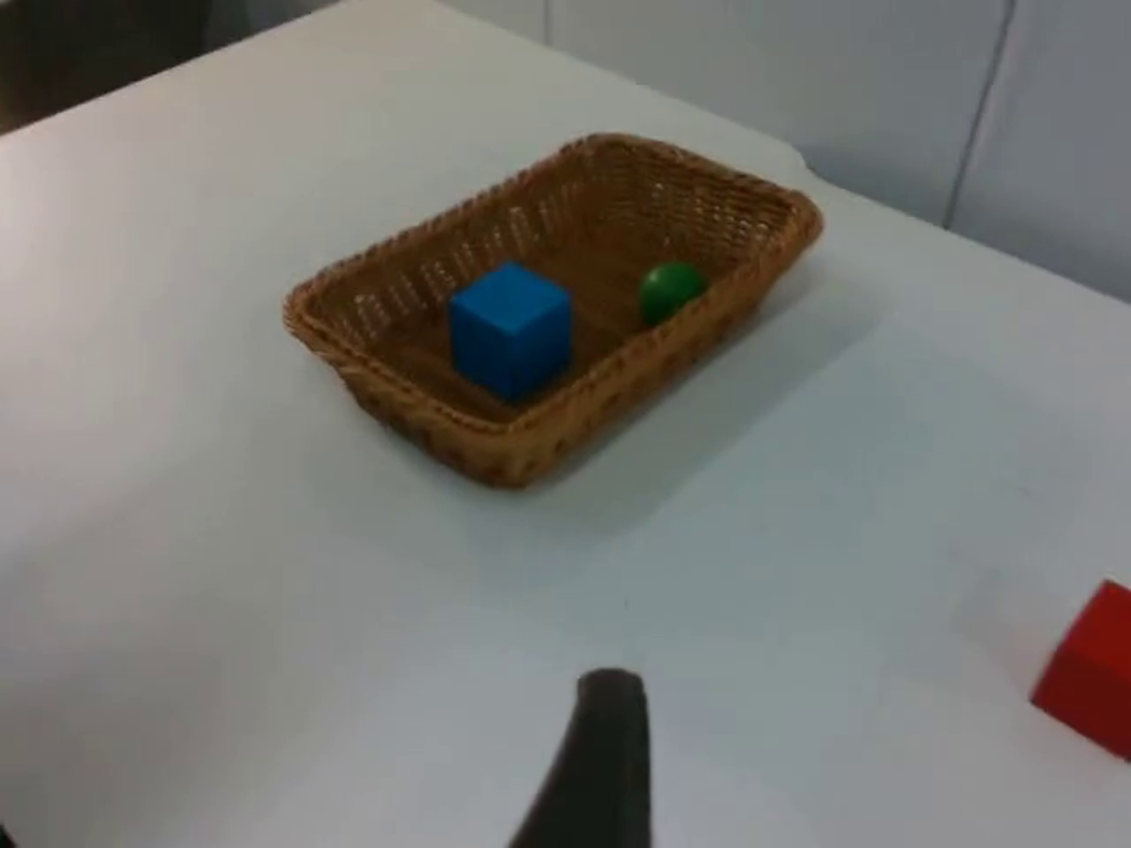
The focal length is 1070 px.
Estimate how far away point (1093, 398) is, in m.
0.632
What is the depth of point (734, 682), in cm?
49.4
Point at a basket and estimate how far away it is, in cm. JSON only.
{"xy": [614, 207], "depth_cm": 74.4}
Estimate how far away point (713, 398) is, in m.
0.634
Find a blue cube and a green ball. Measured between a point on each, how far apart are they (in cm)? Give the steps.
Blue cube: at (513, 318), depth ≈ 58.1 cm
Green ball: at (674, 283), depth ≈ 63.1 cm
Gap across the image ≈ 9.6 cm
Depth gap = 63.1 - 58.1 = 5.0 cm
Total distance = sqrt(gap across the image^2 + depth gap^2) = sqrt(9.6^2 + 5.0^2) = 10.8 cm
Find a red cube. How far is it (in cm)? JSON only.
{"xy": [1085, 684], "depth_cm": 45.3}
